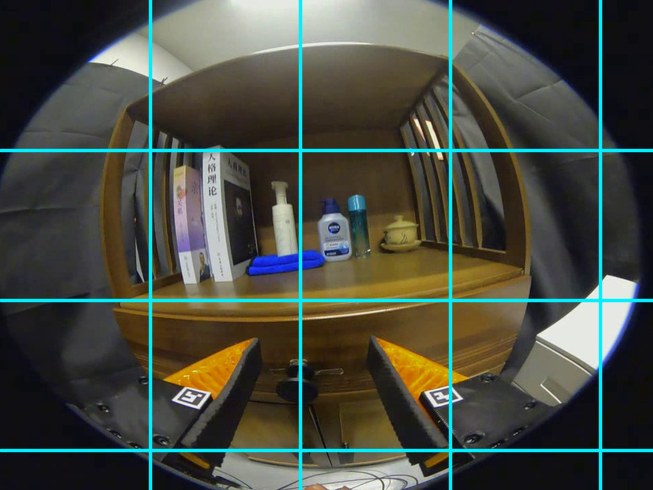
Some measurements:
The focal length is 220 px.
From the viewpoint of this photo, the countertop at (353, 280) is 0.278 m away.
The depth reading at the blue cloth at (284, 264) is 0.377 m.
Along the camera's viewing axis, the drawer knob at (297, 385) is 0.151 m out.
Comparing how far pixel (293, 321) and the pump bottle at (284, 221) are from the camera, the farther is the pump bottle at (284, 221).
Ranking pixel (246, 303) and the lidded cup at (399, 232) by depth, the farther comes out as the lidded cup at (399, 232).
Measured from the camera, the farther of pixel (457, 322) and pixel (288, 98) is pixel (288, 98).
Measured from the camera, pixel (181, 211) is 0.319 m away.
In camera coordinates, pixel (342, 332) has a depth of 0.181 m.
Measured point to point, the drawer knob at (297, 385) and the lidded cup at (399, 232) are 0.366 m apart.
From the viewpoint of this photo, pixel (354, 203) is 0.438 m away.
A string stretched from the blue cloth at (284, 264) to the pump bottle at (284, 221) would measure 0.107 m.
